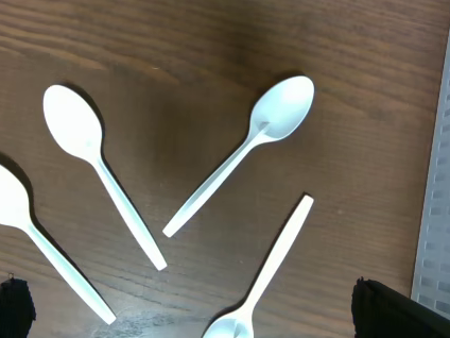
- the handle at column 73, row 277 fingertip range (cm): 20
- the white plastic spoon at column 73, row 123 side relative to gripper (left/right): left
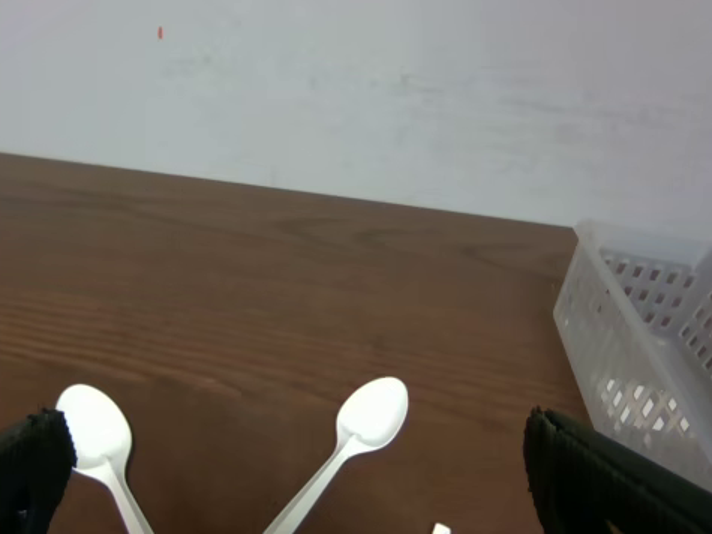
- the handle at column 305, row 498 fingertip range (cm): 19
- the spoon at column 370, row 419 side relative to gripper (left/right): right
